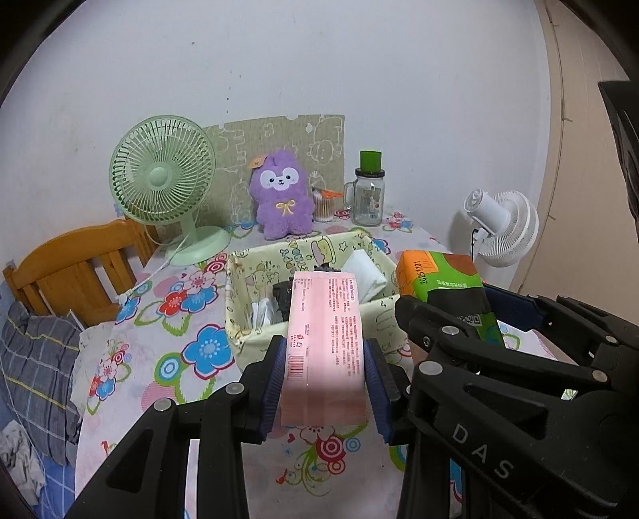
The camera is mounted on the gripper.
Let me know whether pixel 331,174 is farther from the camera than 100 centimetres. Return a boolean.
False
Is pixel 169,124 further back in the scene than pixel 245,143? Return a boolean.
False
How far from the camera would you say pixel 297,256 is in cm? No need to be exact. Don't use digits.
Thirty-four centimetres.
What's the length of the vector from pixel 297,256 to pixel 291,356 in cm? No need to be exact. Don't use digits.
Twenty-four centimetres.
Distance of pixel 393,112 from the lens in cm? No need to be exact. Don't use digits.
Fifty-seven centimetres.
